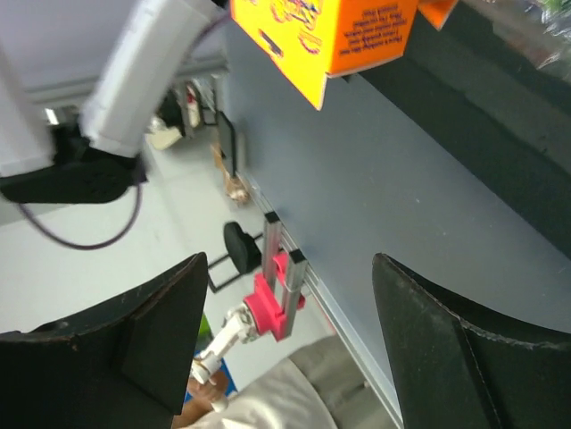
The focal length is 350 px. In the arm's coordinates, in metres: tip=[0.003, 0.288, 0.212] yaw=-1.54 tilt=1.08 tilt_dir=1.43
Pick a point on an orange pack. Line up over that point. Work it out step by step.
Orange pack: pixel (316, 40)
Where the gripper would land: (567, 147)
Offset right in the image ≈ -0.048 m
Offset up in the image ≈ 0.072 m
Image right, in the arm's axes = (cos(yaw), sin(yaw)) = (cos(-1.54), sin(-1.54)) = (0.031, -1.000)
Image up, in the arm's axes = (-sin(yaw), cos(yaw)) = (1.000, 0.031)
Move = offset right × image right + offset up × image up = -0.048 × (0.031, -1.000) + 0.072 × (1.000, 0.031) = (0.071, 0.050) m
New position = tip + move = (0.003, 0.288) + (0.071, 0.050) = (0.074, 0.338) m
Length of the move = √(0.071² + 0.050²) = 0.087 m
Already lined up (within 0.02 m)? 0.087 ≥ 0.02, so no
